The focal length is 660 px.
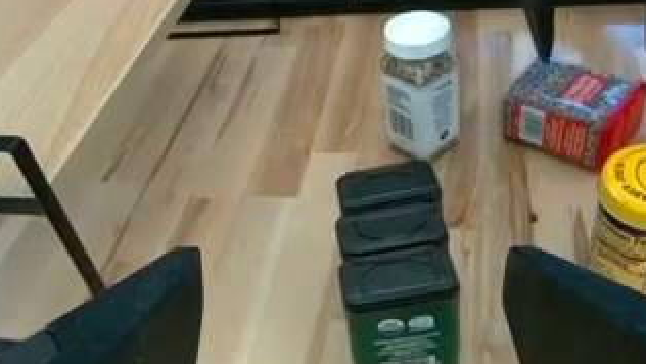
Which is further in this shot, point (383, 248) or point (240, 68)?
point (240, 68)

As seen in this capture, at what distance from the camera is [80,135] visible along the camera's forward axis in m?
0.35

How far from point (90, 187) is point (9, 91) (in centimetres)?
16.7

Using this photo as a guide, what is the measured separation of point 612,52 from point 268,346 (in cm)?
40.4

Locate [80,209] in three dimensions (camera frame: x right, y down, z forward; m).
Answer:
(-0.199, 0.023, 0.532)

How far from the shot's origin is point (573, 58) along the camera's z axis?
1.950 ft

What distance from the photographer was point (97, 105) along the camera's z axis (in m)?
0.37

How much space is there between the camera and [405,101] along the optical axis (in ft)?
1.58

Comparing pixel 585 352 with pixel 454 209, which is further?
pixel 454 209

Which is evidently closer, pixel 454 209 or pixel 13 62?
pixel 13 62

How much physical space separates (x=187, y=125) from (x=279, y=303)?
0.762ft

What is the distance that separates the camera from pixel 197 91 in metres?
0.64

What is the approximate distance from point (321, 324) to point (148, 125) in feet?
0.95

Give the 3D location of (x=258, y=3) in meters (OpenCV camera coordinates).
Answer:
(-0.072, -0.198, 0.728)

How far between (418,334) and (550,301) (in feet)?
0.85

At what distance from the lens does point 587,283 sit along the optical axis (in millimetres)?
90

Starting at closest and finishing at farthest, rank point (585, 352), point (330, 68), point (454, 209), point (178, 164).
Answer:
point (585, 352) → point (454, 209) → point (178, 164) → point (330, 68)

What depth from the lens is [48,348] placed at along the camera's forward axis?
70 millimetres

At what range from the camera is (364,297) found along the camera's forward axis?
0.33 m

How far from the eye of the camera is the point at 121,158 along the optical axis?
0.58 metres

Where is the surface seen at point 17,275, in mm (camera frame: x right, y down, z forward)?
(-232, 71, 489)

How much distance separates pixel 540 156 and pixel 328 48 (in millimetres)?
252

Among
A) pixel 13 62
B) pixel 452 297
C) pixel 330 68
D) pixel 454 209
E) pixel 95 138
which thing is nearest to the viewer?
pixel 452 297
